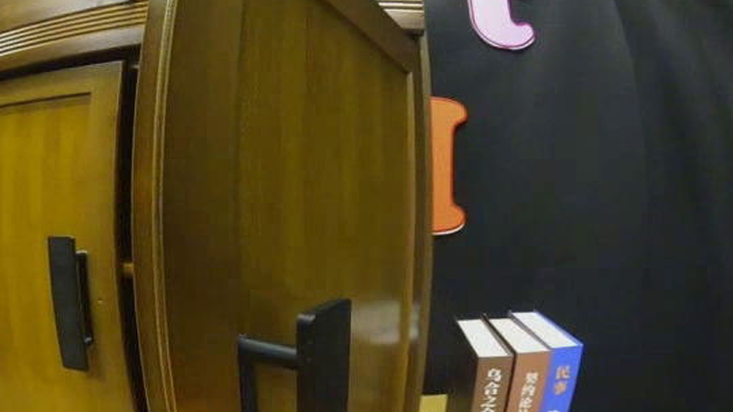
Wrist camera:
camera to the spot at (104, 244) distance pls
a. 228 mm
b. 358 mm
b. 358 mm
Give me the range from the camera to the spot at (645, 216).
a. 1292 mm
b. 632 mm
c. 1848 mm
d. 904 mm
d. 904 mm
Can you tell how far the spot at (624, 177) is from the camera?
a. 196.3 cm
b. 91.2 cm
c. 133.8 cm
b. 91.2 cm
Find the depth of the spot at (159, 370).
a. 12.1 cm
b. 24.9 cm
a. 12.1 cm
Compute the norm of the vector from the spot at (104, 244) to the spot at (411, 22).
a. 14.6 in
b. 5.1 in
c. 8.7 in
a. 14.6 in
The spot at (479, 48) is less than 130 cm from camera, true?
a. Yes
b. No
a. Yes
